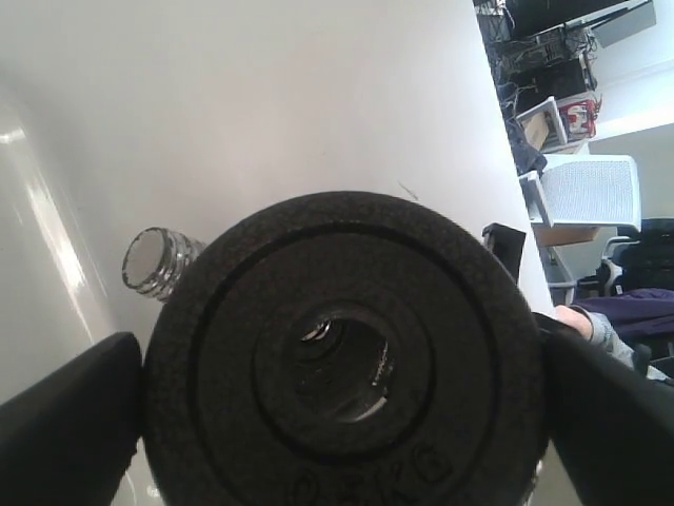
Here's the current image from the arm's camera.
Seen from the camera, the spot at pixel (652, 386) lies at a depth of 0.09 m.
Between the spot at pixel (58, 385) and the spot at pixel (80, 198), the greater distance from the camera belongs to the spot at pixel (80, 198).
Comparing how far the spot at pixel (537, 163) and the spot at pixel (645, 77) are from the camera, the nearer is the spot at pixel (537, 163).
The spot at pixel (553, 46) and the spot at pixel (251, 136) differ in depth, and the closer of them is the spot at pixel (251, 136).
